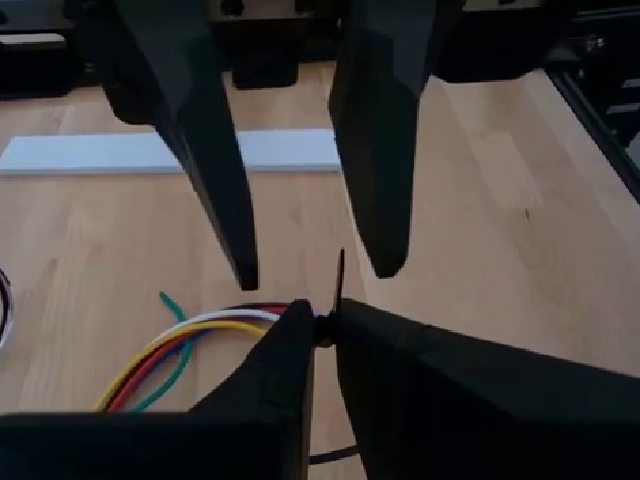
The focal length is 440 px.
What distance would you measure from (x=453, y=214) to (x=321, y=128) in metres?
0.164

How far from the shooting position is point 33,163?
1.413 feet

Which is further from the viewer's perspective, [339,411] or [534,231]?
[534,231]

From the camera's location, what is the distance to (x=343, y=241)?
38.0cm

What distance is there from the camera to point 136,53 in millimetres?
93

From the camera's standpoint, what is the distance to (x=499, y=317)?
0.338 metres

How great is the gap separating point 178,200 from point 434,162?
0.813 ft

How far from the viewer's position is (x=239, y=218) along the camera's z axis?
85 mm

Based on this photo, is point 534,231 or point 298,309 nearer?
point 298,309

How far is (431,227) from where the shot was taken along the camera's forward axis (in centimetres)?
38.7

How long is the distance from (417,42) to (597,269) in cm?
33.4

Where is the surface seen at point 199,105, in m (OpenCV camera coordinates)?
(-0.025, -0.027, 0.088)

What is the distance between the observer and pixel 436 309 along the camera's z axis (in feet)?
1.120

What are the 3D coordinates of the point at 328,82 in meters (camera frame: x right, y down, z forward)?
(0.008, -0.182, 0.510)

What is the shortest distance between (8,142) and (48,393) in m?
0.310

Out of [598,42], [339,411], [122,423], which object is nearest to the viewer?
[122,423]

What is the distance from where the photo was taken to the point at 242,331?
33.0 centimetres

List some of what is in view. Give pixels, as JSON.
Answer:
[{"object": "thin black zip tie", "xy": [340, 280]}, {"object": "cables", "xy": [185, 347]}]
